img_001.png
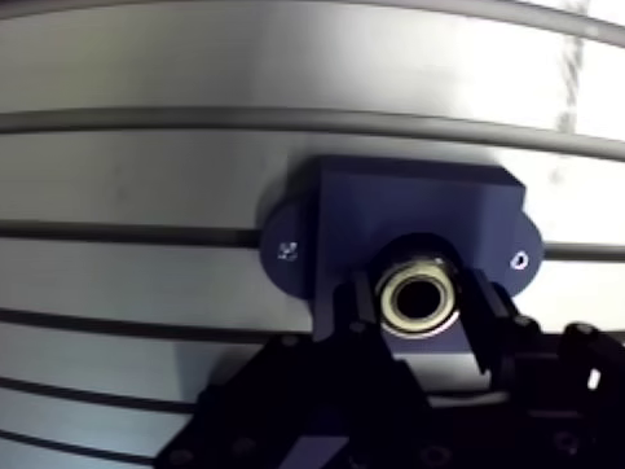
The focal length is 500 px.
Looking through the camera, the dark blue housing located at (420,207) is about seventeen centimetres away.
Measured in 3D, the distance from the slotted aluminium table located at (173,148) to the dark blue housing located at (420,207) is ten centimetres.
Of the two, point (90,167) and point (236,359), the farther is point (236,359).
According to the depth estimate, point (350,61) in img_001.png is seventeen centimetres from the camera.
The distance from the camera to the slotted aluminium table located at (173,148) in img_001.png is nineteen centimetres.
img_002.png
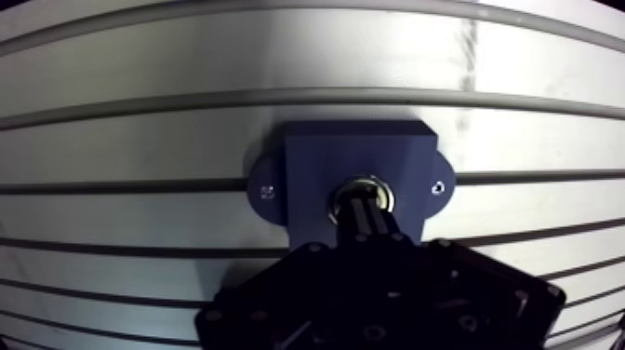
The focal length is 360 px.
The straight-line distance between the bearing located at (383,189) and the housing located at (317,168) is four centimetres.
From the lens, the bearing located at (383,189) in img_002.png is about eighteen centimetres away.
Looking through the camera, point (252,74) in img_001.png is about eighteen centimetres away.
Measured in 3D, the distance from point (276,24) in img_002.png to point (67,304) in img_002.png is twenty-eight centimetres.
